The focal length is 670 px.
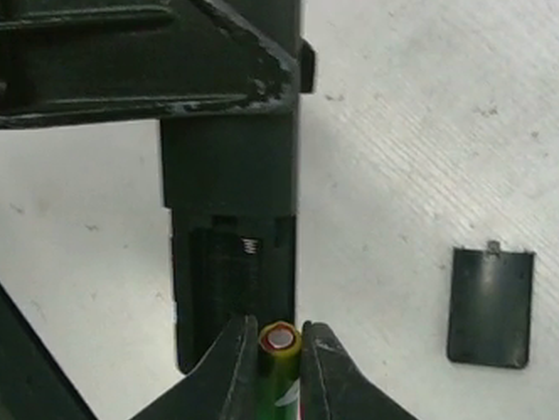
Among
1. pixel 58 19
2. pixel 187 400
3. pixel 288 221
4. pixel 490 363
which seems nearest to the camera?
pixel 187 400

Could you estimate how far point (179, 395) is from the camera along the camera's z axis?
9.7 cm

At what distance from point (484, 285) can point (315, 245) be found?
87 millimetres

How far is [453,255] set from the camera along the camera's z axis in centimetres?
32.7

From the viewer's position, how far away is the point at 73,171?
39.5cm

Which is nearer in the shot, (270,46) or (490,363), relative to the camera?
(270,46)

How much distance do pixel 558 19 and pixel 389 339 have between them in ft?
0.595

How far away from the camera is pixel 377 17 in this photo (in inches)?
14.22

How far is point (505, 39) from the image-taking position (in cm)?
34.0

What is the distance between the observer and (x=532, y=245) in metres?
0.318

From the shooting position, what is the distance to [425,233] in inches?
13.12

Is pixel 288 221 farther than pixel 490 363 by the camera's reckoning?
No

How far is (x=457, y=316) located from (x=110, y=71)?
214 millimetres

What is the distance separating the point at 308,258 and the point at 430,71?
0.116m

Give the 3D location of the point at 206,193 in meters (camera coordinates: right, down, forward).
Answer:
(-0.020, -0.004, 0.183)

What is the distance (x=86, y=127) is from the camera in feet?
1.306

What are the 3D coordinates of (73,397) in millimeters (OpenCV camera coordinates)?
(-116, 106, 370)

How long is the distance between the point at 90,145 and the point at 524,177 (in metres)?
0.243

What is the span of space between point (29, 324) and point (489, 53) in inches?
11.66

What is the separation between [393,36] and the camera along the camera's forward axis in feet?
1.171

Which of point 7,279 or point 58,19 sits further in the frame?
point 7,279

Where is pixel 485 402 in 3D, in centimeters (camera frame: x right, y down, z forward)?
(9.9, 9.2, 31.0)

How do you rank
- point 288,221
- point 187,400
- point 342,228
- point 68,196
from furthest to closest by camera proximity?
point 68,196 → point 342,228 → point 288,221 → point 187,400
